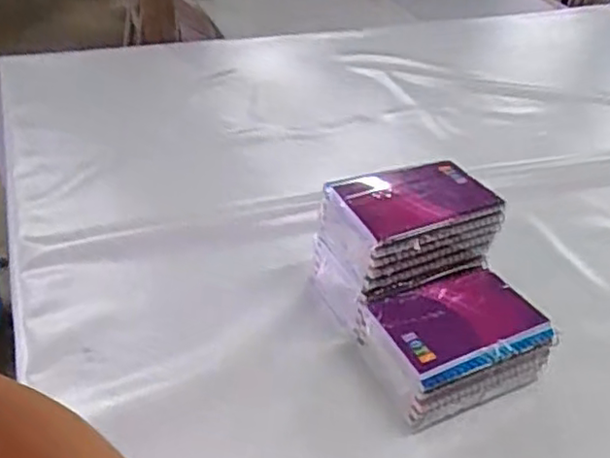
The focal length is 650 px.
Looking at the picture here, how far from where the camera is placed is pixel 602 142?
0.902m

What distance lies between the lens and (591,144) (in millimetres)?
903

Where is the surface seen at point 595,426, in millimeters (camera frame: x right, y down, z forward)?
(237, 161, 526)

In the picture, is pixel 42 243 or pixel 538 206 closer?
pixel 42 243

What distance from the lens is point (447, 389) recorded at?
0.493 meters

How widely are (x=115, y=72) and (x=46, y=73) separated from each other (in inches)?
4.10

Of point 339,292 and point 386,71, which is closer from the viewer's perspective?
point 339,292

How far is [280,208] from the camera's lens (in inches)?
28.90

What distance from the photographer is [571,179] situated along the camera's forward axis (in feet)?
2.696

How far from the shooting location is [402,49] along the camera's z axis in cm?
119.2

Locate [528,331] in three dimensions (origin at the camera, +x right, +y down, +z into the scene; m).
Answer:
(0.177, 0.081, 0.513)

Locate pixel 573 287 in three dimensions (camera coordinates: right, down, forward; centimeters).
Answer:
(26.7, 5.8, 64.4)

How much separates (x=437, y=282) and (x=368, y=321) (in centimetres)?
7.5

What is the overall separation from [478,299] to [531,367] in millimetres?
69

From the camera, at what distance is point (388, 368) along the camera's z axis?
51.2cm

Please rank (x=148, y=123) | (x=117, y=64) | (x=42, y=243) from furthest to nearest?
1. (x=117, y=64)
2. (x=148, y=123)
3. (x=42, y=243)

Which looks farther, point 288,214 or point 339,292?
point 288,214

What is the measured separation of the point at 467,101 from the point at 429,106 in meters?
0.070

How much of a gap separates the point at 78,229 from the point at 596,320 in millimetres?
537

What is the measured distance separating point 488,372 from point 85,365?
33.0cm

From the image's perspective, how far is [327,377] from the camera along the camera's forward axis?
1.807 ft

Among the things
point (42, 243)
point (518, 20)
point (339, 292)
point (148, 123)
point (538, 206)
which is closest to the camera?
point (339, 292)

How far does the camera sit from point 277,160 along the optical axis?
84.0 cm
